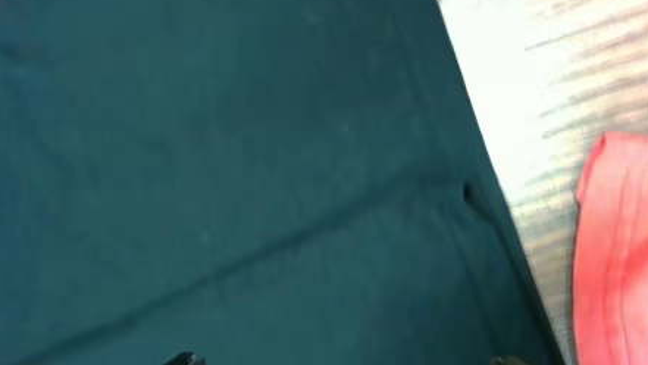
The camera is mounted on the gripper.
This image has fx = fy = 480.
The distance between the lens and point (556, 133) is 18.9cm.
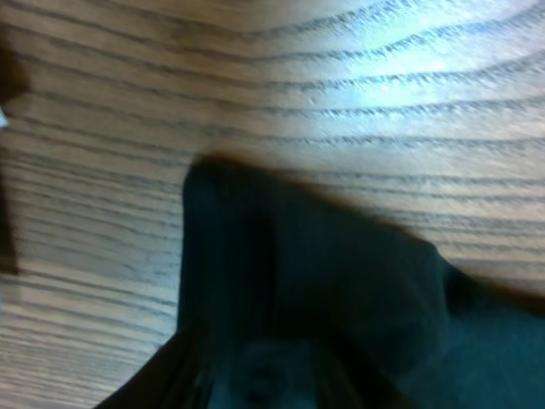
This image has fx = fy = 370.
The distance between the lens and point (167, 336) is 14.1cm.
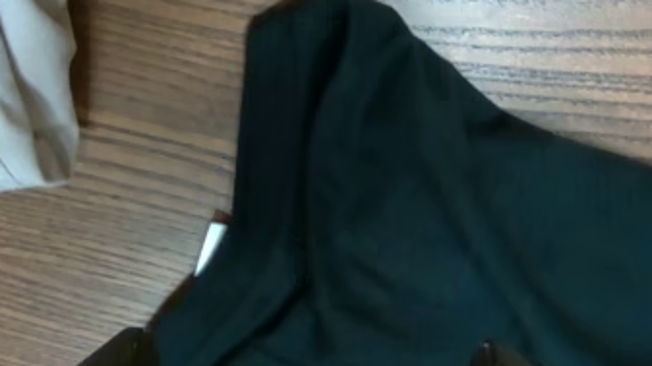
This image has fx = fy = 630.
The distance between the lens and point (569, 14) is 22.1cm.
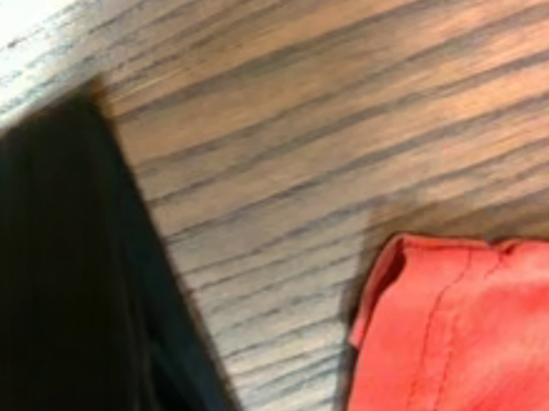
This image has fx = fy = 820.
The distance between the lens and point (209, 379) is 18.7cm.
